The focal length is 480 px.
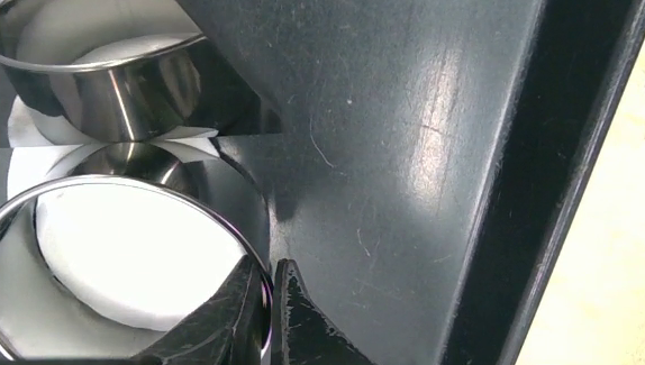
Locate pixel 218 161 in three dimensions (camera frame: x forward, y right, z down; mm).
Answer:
(146, -32, -6)

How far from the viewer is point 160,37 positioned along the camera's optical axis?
129 mm

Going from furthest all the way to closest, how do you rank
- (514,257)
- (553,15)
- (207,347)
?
1. (514,257)
2. (553,15)
3. (207,347)

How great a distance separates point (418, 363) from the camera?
0.200 metres

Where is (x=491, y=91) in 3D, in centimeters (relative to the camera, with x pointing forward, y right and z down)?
(15.0, 5.1, -2.8)

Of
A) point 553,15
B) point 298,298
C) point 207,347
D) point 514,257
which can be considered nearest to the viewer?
point 207,347

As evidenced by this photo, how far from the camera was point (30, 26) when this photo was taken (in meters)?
0.123

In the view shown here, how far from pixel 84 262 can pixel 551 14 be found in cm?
15.7

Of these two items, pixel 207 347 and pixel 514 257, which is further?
pixel 514 257

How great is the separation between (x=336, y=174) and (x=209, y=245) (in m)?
0.046

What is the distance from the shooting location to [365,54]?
0.140m

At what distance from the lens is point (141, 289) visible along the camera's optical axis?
0.156 metres

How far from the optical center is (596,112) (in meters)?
0.131

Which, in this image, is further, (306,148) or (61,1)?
(306,148)

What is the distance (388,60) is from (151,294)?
0.350 feet

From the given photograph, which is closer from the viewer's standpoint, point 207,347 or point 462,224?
point 207,347

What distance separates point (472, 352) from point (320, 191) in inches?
3.47

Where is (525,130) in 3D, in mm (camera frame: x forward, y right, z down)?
(151, 62, -16)

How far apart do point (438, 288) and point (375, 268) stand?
27mm

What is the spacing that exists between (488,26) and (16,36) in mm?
129

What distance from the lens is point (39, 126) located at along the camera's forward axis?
0.439ft

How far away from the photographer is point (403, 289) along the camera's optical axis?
0.181 m

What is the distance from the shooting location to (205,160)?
0.142 metres
